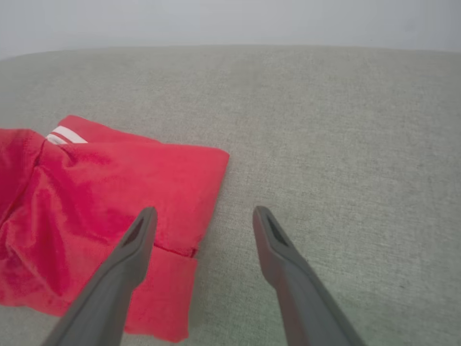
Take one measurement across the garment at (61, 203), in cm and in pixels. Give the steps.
Real size ≈ 18.1 cm
Edge pixels: (38, 310), (81, 118)
Apparent size = √((81 - 38)² + (310 - 118)²) = 197 px
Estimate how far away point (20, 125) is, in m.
0.31
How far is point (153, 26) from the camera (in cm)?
50.3
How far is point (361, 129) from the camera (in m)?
0.20
